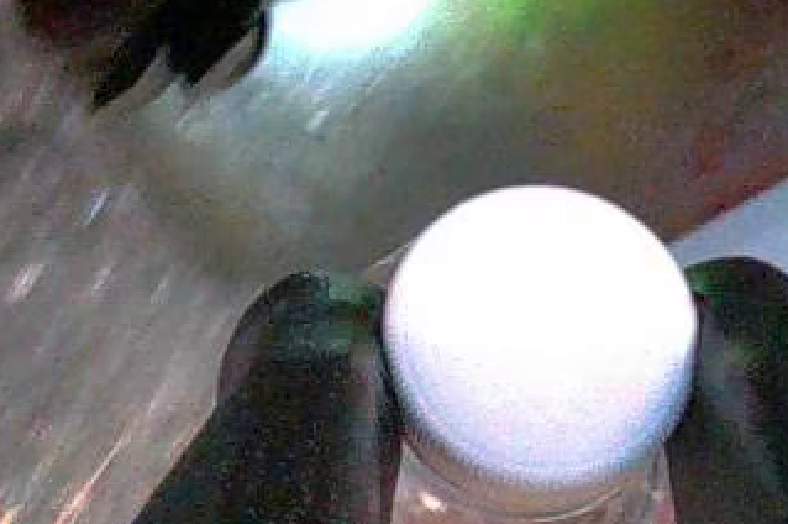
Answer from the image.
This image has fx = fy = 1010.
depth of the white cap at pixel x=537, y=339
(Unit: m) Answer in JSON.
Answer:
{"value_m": 0.090}
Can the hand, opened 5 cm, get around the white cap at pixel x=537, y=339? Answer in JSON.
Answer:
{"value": true}
